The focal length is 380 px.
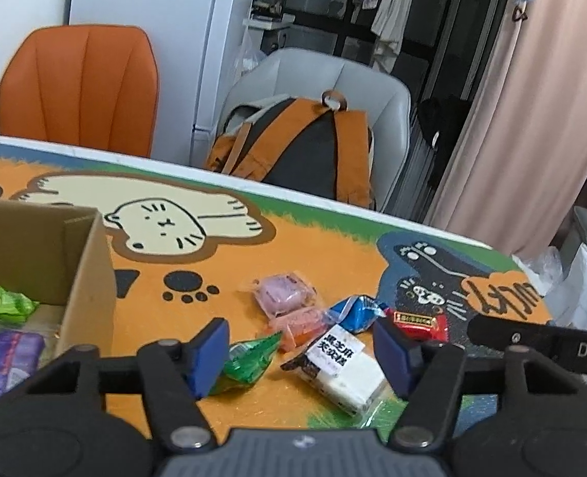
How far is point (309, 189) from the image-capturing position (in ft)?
2.520

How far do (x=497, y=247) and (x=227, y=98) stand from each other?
1.562 metres

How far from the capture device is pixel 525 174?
61.33 inches

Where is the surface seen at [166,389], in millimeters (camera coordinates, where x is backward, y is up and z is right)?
(-75, -32, -27)

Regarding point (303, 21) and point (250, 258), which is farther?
point (303, 21)

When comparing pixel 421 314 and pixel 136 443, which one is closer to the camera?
pixel 136 443

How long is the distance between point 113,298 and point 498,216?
6.003ft

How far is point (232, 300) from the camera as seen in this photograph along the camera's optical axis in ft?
1.137

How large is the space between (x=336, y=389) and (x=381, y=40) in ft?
8.148

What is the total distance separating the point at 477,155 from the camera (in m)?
1.507

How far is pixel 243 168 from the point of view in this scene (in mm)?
775

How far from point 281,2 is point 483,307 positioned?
2980 millimetres

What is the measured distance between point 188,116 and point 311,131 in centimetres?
47.6

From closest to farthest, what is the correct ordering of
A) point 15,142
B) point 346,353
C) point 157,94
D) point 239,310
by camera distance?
point 346,353, point 239,310, point 15,142, point 157,94

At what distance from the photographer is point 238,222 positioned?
0.459m

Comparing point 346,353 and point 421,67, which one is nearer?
point 346,353

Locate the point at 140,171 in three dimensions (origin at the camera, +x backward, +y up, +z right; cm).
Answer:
(-51.2, 9.4, -21.9)

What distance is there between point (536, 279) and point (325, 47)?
2420 millimetres

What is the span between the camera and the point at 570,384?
0.068 metres

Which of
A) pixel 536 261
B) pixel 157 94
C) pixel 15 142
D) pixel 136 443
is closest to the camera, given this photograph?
pixel 136 443

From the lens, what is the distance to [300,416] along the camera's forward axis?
0.261 metres

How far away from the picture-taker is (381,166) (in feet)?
2.711

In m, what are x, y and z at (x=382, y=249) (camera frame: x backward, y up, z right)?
(-0.477, -0.013, 0.112)
